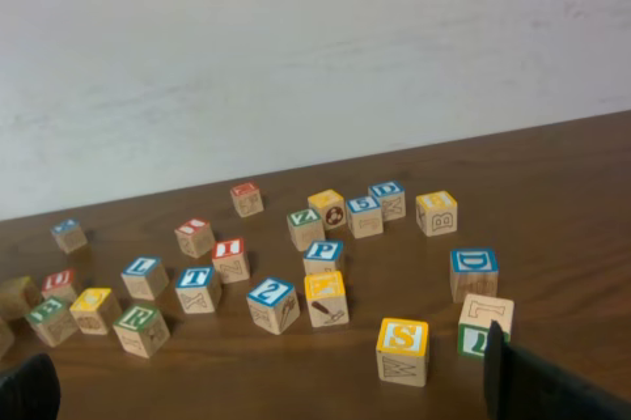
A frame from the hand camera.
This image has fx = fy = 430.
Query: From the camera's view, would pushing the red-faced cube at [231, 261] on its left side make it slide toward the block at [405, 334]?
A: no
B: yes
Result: B
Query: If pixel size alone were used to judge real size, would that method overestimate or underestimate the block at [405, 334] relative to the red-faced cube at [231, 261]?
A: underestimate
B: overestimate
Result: B
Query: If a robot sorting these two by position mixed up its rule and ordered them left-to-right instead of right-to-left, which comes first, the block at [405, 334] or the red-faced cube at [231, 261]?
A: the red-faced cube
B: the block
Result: A
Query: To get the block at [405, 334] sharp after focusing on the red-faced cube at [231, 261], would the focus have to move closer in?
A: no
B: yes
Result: B
